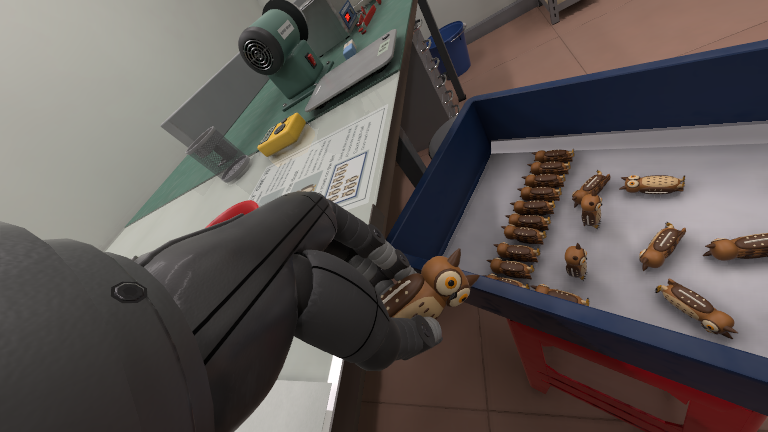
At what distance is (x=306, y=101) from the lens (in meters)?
0.71

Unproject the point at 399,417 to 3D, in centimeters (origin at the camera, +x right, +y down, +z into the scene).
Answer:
(4.8, 61.9, 85.9)

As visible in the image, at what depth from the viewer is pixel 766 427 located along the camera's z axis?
517 millimetres

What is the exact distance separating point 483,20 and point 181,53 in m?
1.97

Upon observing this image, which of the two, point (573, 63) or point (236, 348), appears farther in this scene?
point (573, 63)

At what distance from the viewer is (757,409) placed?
25.8cm

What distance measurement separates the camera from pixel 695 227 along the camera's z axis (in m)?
0.37

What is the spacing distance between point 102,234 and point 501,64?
7.133ft

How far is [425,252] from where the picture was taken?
1.734 feet

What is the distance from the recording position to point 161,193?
3.490 ft

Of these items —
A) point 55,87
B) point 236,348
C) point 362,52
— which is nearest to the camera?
point 236,348

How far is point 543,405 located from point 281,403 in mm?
763

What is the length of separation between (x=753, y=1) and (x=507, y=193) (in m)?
1.47

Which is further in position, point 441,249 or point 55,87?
point 55,87

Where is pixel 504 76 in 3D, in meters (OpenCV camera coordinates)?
(0.711, -0.823, 1.648)

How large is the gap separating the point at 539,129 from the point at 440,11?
198.5cm

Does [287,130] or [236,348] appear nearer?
[236,348]

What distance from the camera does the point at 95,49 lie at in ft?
3.86

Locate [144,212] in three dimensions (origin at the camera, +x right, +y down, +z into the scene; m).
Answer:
(-0.870, -0.013, 1.015)

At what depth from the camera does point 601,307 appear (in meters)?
0.37

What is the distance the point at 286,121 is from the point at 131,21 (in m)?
1.45

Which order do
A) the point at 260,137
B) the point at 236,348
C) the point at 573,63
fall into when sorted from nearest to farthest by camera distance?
the point at 236,348 < the point at 260,137 < the point at 573,63

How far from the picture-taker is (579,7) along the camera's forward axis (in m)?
1.66
